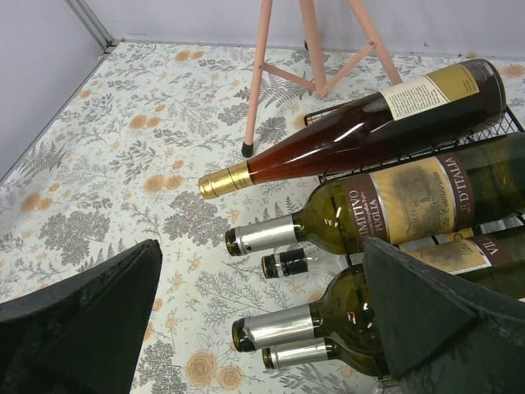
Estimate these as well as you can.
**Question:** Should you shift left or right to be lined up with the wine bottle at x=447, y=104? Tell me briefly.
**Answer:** The wine bottle at x=447, y=104? right.

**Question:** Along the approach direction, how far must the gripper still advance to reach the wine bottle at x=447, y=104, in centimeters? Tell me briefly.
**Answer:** Something like 20.3 cm.

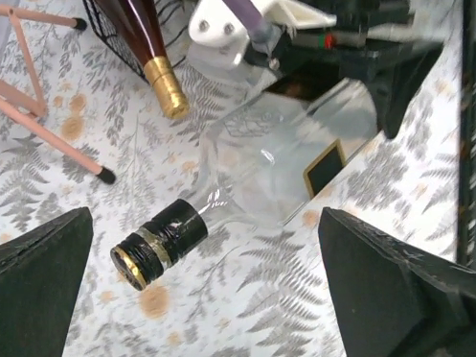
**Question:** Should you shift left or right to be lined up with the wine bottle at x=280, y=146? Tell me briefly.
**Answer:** The wine bottle at x=280, y=146? right.

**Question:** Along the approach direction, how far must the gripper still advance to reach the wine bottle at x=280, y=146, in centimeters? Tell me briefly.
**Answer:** Something like 9.1 cm.

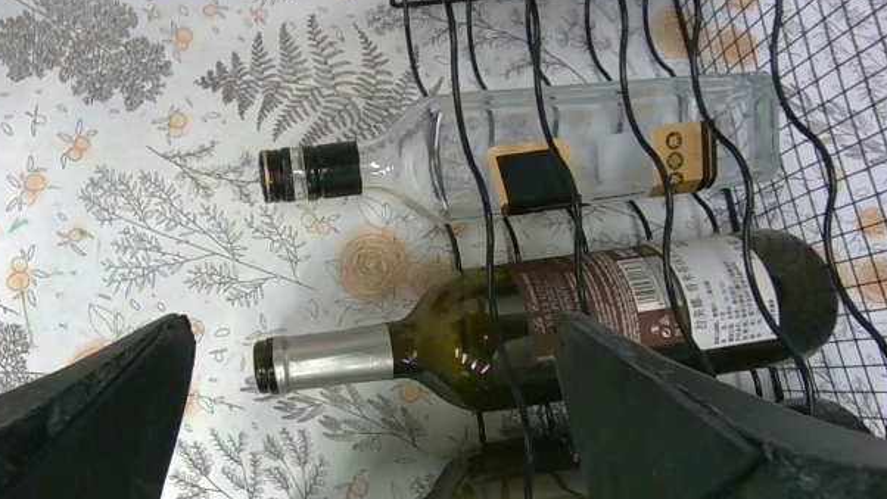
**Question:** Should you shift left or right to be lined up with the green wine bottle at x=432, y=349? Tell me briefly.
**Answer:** The green wine bottle at x=432, y=349? right.

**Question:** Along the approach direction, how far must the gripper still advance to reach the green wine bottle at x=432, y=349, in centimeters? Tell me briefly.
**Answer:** Something like 8.1 cm.

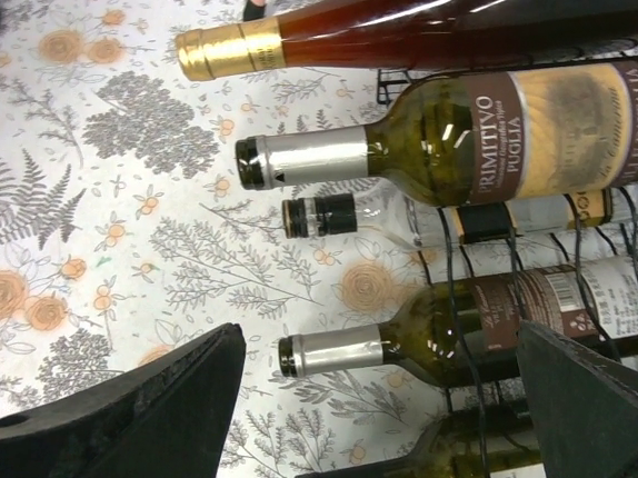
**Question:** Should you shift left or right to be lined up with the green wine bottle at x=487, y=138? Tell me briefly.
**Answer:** The green wine bottle at x=487, y=138? right.

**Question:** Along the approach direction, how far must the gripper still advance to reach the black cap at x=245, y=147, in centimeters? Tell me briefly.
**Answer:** Something like 12.9 cm.

